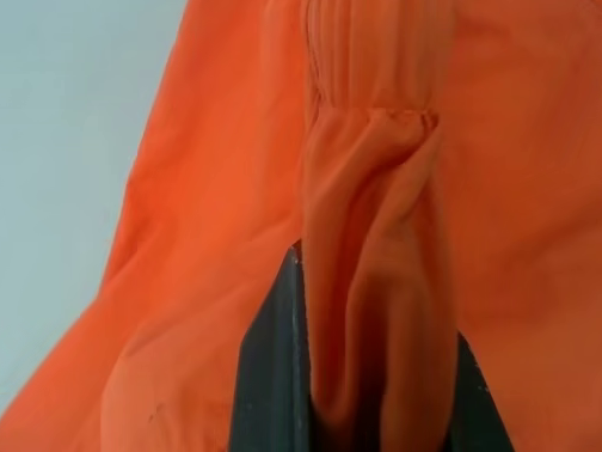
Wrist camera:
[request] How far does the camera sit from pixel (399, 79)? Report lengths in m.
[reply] It's 0.072 m away.
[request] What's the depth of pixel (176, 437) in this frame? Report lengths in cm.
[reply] I'd estimate 9.3 cm.
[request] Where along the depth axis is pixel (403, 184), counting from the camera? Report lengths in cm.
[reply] That's 6.4 cm.
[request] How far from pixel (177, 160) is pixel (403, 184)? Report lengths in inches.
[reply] It's about 5.4 in.
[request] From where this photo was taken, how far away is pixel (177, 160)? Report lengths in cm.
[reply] Estimated at 18.4 cm.
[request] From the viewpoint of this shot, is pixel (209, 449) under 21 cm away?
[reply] yes
